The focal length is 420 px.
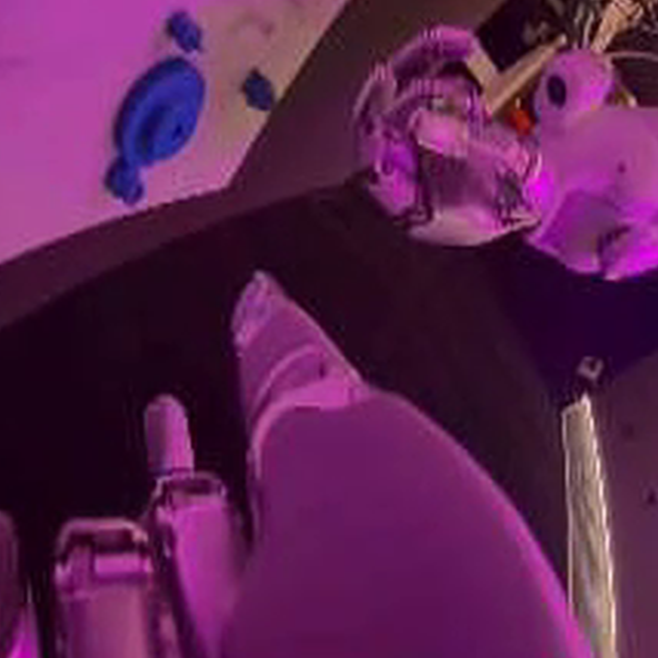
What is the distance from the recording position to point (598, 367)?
7.585 ft

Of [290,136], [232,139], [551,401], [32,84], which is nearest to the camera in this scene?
[32,84]

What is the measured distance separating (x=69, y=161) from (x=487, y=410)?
1.69 metres

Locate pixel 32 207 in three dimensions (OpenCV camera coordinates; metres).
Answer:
(-0.161, -0.065, 0.198)

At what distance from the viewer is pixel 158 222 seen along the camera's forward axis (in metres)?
0.36

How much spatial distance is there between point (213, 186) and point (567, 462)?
90.81 inches

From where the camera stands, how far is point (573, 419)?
2.28 m

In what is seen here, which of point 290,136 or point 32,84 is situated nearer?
point 32,84

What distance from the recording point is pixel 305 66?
356 mm

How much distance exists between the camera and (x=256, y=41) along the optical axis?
0.27m

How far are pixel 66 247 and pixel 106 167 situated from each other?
0.07 metres

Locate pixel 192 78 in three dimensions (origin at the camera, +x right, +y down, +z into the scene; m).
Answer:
(-0.075, -0.121, 0.227)

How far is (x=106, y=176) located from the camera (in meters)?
0.24

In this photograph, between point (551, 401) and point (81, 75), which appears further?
point (551, 401)

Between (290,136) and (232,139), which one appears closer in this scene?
(232,139)

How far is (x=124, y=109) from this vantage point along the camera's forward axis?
0.688 ft

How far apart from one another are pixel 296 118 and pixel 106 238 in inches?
8.88

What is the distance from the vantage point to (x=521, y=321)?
95.41 inches

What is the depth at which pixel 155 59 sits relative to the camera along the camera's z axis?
207mm

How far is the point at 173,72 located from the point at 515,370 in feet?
7.08

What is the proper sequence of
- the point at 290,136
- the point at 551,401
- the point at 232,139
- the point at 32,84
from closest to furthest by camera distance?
the point at 32,84 → the point at 232,139 → the point at 290,136 → the point at 551,401

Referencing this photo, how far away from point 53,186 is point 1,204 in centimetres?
3.5

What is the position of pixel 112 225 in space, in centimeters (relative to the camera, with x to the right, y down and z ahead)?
(-16.6, -7.3, 30.2)
